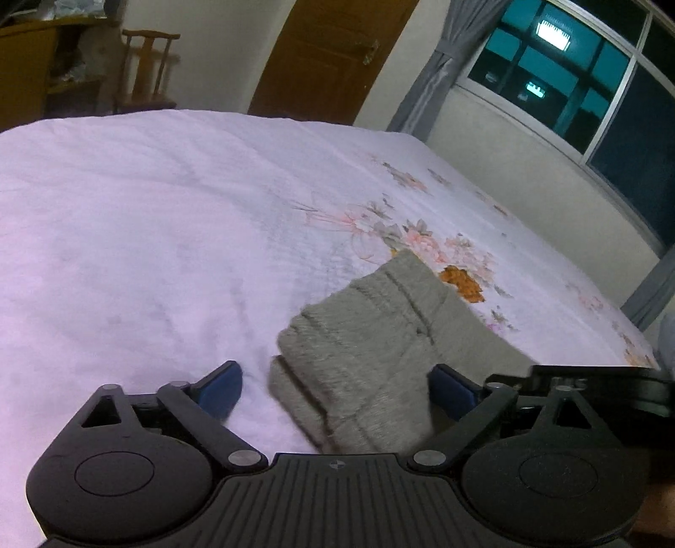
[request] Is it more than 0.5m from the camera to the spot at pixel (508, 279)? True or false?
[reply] false
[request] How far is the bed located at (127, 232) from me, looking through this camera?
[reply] 0.15m from the camera.
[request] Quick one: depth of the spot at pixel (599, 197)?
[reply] Somewhere near 1.20m.
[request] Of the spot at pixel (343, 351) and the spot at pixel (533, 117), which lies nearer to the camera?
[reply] I'd say the spot at pixel (343, 351).
